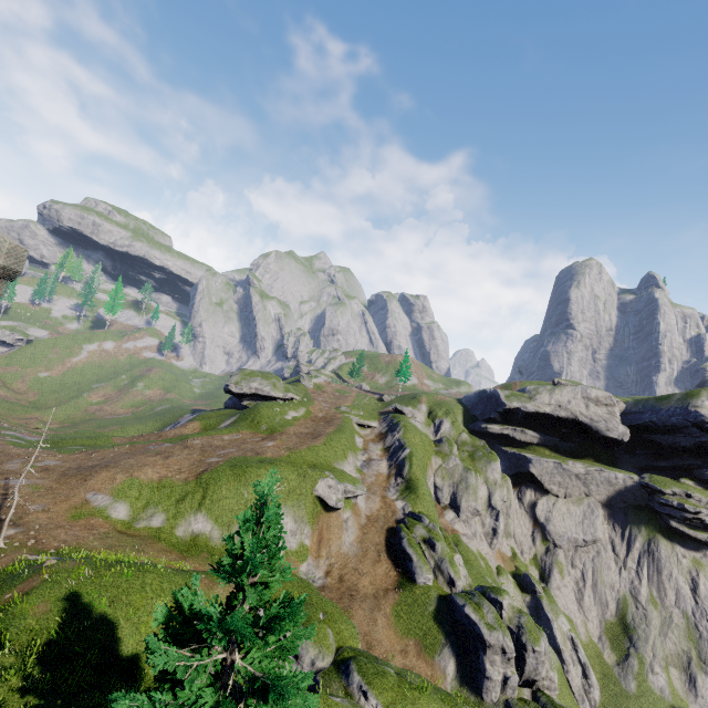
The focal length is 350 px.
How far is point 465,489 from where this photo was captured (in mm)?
52438

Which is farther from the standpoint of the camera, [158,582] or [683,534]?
[683,534]

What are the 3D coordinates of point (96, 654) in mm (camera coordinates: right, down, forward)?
(-11358, 13263, 15633)

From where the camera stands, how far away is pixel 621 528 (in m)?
54.2

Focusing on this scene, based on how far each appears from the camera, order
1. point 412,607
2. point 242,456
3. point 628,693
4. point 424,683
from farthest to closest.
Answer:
1. point 628,693
2. point 242,456
3. point 412,607
4. point 424,683

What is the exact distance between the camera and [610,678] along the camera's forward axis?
142 ft

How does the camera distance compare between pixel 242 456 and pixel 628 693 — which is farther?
pixel 628 693

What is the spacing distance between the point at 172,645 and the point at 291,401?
53.4 metres

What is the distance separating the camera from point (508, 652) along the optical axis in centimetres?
2511

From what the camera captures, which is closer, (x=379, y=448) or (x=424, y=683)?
(x=424, y=683)

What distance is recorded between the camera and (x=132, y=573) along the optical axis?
19.1 meters

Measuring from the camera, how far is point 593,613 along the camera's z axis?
1921 inches

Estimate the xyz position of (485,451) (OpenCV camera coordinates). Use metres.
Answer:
(21.84, 16.31, 58.97)

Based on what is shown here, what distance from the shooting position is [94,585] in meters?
18.0

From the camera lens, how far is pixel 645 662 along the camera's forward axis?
1737 inches

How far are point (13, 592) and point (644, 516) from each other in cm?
7199

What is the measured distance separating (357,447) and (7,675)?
41.0 metres

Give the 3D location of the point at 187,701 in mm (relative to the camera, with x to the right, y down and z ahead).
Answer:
(-4053, 8469, 8617)

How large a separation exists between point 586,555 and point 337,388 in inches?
1985

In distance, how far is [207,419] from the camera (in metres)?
54.9

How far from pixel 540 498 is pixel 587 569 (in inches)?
417

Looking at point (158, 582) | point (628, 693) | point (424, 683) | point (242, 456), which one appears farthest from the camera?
point (628, 693)

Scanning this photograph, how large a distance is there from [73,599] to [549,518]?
59.8m
